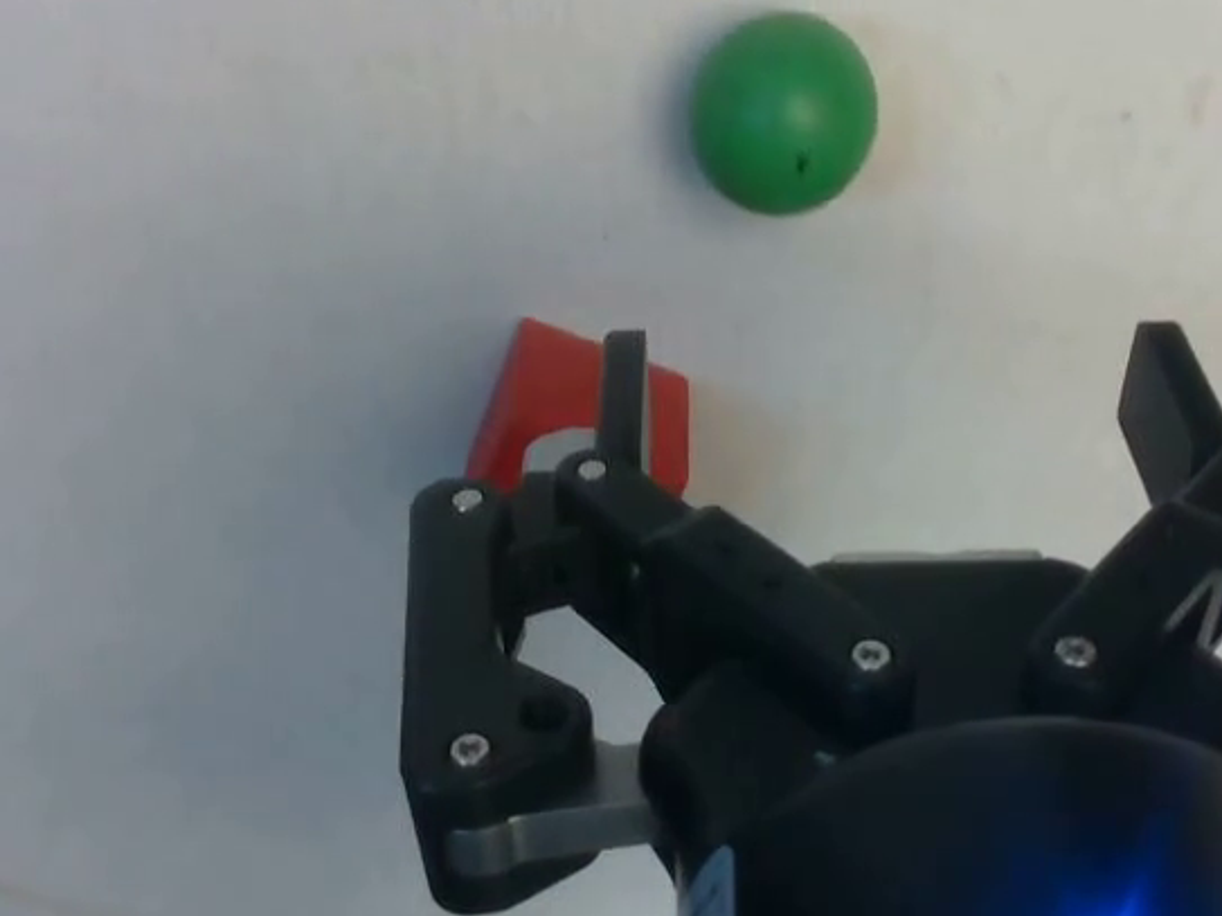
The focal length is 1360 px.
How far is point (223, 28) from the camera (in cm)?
32.7
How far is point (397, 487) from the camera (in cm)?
41.1
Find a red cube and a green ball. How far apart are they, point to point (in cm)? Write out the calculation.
Red cube: at (541, 401), depth ≈ 34.6 cm
Green ball: at (782, 109), depth ≈ 30.2 cm
Difference across the image ≈ 8.4 cm
Depth difference = 34.6 - 30.2 = 4.4 cm
Straight-line distance = √(difference across the image² + depth difference²) = √(8.4² + 4.4²) = 9.5 cm
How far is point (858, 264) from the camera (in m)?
0.37
